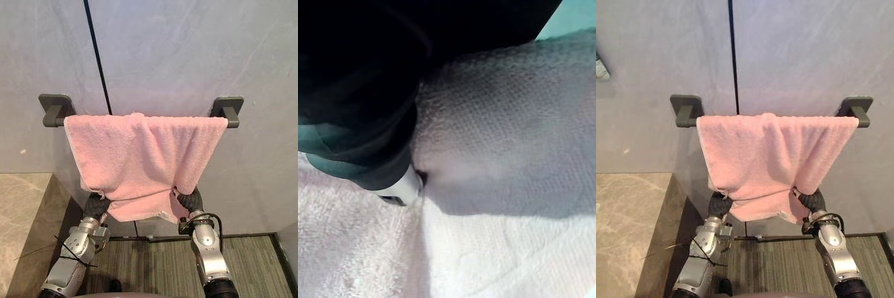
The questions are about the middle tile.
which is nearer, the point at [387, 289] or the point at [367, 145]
point at [367, 145]
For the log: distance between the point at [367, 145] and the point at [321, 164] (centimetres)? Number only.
1.8
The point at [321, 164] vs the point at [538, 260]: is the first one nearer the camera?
yes
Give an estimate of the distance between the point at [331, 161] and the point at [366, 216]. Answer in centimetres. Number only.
5.4
